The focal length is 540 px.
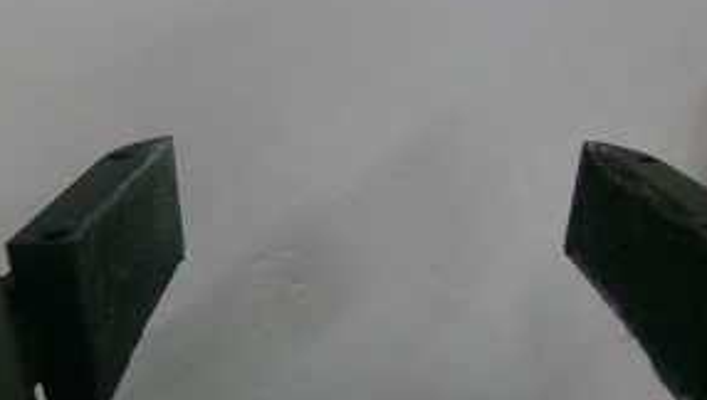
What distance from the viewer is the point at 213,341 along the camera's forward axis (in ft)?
0.436

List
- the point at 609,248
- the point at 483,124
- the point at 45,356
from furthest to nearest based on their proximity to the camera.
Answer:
the point at 483,124
the point at 609,248
the point at 45,356

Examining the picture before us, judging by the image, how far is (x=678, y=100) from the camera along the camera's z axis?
17.5cm

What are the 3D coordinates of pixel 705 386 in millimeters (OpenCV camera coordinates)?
(49, 26, 76)

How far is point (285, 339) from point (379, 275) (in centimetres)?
2.9

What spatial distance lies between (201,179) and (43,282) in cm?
8.0

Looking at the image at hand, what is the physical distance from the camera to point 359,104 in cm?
16.1

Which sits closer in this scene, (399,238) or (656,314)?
(656,314)

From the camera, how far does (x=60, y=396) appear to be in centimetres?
7.4

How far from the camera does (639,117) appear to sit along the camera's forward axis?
17.1 centimetres

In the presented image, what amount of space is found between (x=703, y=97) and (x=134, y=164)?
0.178m

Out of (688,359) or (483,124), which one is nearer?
(688,359)

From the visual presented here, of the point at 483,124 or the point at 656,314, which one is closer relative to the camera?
the point at 656,314

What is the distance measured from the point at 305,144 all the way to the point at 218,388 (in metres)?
0.069

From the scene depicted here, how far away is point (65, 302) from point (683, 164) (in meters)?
0.172

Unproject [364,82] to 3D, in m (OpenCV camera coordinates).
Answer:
(0.003, -0.036, 0.164)

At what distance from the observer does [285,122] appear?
0.156 metres

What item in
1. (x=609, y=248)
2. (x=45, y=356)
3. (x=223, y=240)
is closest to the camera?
(x=45, y=356)

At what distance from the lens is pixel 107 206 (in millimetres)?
77

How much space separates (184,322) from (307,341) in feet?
0.102

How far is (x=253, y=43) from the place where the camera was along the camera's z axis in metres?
0.165

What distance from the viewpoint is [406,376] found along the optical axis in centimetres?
13.5

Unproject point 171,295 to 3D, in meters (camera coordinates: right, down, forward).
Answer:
(-0.046, 0.024, 0.135)
